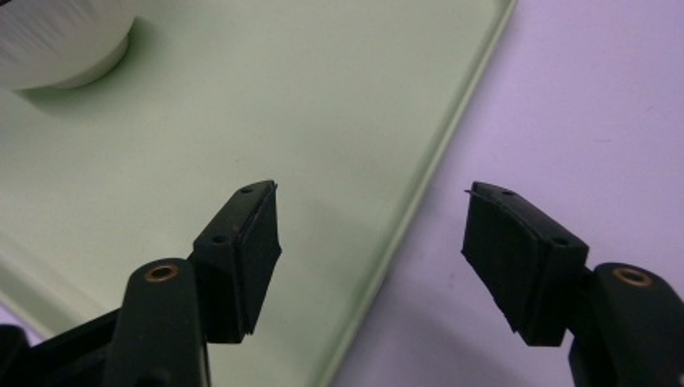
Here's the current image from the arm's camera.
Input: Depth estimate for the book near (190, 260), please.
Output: I can't see the book here.
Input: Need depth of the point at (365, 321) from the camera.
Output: The point at (365, 321) sits about 0.139 meters away.
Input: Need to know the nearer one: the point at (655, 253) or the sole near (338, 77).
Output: I can't see the sole here.
